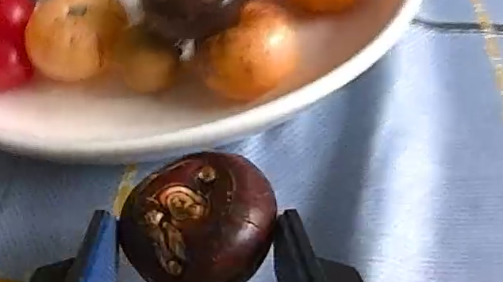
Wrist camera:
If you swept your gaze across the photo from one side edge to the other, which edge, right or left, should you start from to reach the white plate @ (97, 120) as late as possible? right
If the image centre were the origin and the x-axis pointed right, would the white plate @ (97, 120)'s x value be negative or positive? negative
